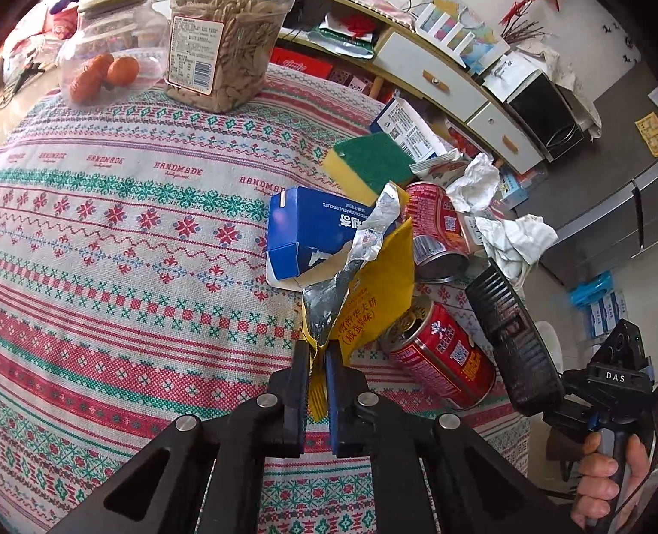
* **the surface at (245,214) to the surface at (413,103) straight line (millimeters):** 1087
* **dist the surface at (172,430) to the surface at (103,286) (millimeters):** 120
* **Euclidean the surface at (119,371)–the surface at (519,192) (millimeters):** 1664
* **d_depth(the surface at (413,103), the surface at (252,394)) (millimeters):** 799
